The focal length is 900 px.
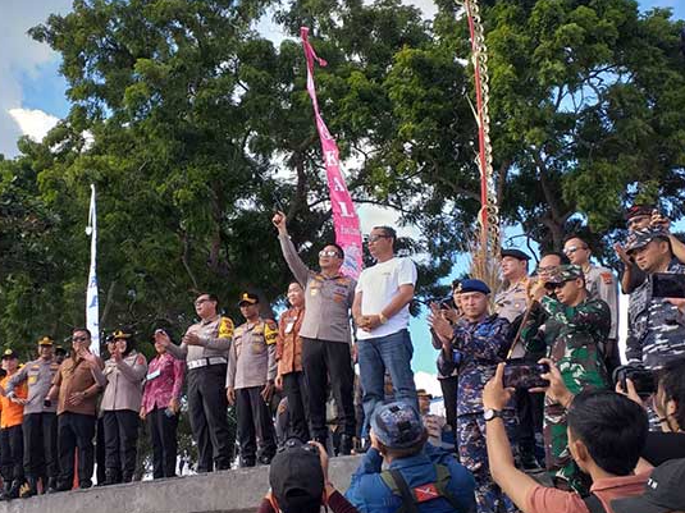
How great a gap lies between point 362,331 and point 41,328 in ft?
42.8

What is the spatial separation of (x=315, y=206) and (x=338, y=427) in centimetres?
1194

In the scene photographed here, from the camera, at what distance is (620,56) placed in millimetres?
16566

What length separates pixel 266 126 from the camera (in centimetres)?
1783

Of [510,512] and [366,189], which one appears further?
[366,189]

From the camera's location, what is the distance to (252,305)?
326 inches

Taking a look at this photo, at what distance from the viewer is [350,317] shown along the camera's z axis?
742 centimetres

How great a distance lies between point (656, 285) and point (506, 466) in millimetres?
1704

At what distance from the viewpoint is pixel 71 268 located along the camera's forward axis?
1779 centimetres

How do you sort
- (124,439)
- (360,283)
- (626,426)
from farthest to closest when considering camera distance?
(124,439)
(360,283)
(626,426)

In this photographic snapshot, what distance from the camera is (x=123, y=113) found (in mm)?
18320

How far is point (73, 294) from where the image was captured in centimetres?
1710

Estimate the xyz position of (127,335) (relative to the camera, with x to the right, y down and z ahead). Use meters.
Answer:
(-2.24, 0.83, 9.29)

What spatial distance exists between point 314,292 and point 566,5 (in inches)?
437

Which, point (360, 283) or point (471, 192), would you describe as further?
point (471, 192)

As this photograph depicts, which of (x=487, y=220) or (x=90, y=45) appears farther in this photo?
(x=90, y=45)

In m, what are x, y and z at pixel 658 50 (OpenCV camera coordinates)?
(5.72, -3.73, 16.47)

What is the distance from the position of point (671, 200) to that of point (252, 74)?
332 inches

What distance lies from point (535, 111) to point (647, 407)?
38.7ft

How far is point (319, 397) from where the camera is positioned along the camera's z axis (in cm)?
721

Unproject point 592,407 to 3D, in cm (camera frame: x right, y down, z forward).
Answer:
(83, 50, 301)

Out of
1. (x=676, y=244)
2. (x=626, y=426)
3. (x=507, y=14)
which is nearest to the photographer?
(x=626, y=426)

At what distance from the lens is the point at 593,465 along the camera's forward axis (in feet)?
9.78
